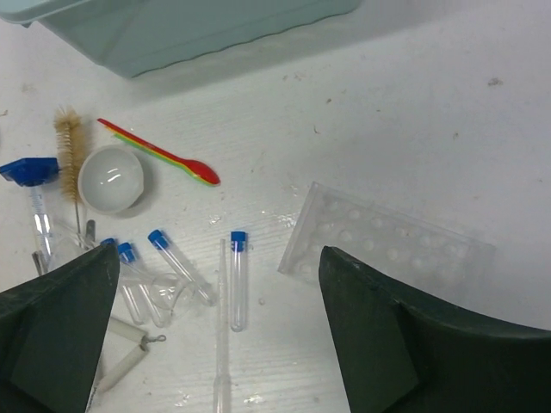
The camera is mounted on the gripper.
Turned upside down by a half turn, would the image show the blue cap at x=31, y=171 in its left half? no
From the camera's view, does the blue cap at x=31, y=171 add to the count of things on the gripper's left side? yes
